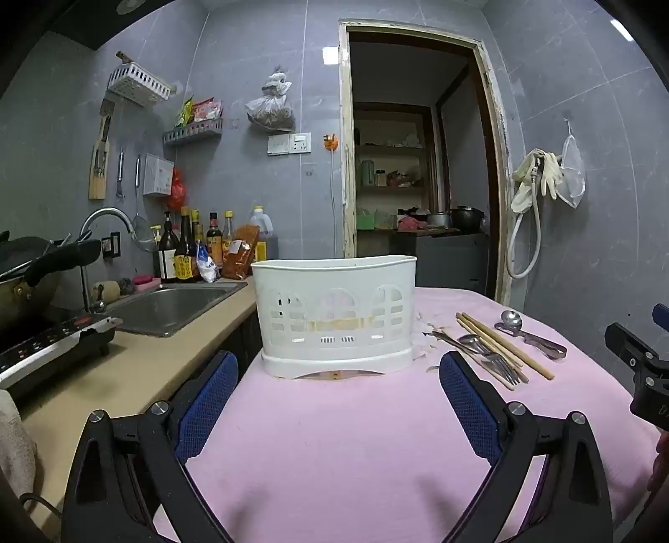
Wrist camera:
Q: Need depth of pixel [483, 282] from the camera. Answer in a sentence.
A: From the lens, pixel [483, 282] is about 138.9 centimetres away.
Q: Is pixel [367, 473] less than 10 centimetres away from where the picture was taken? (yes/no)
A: no
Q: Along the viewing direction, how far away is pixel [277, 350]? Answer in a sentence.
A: The distance from the camera to pixel [277, 350] is 27.9 centimetres.
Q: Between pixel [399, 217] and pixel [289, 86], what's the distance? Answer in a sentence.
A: As the crow flies, pixel [399, 217] to pixel [289, 86] is 150.9 centimetres.
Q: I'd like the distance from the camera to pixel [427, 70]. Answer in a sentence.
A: The range from the camera to pixel [427, 70] is 139.8 centimetres.
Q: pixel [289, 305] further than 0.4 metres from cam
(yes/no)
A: no
